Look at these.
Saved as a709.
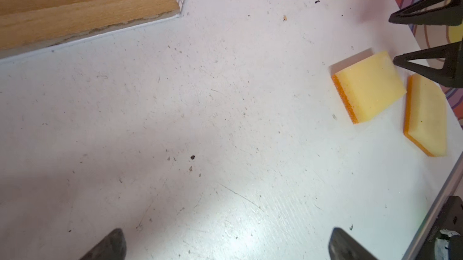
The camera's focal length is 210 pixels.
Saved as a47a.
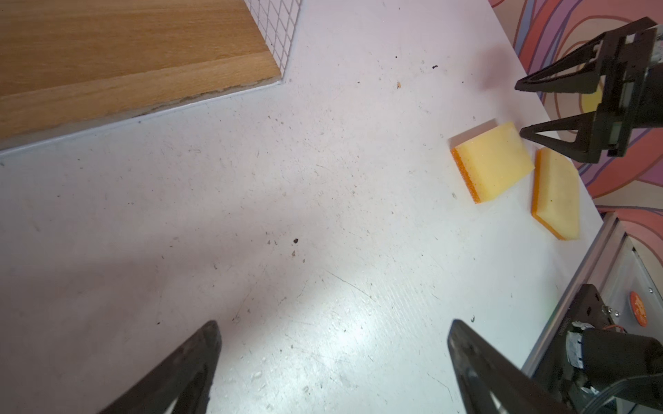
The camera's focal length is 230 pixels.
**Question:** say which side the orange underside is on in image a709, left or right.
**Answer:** Right

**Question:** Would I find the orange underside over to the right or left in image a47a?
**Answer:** Right

